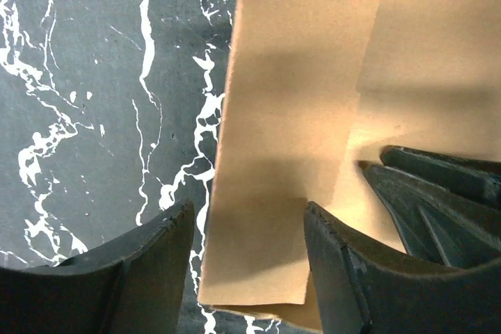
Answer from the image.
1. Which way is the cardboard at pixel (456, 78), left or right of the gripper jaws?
Right.
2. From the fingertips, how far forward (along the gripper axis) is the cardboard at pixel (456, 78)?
6.6 cm.
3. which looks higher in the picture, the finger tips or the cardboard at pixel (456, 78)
The cardboard at pixel (456, 78).
